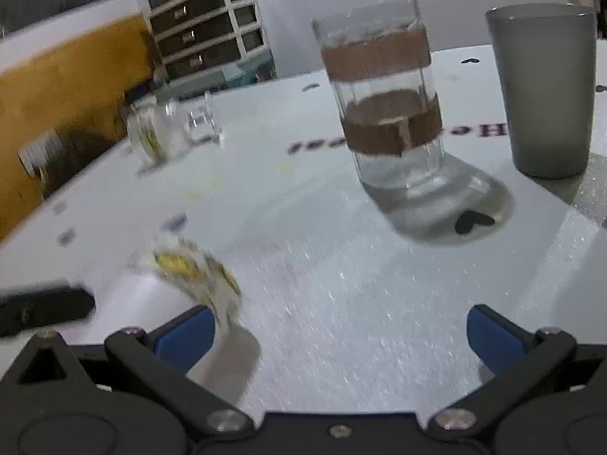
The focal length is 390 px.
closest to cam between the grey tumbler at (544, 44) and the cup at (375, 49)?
the grey tumbler
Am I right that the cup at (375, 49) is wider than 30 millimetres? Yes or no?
yes
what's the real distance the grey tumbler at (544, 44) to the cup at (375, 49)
~100 millimetres
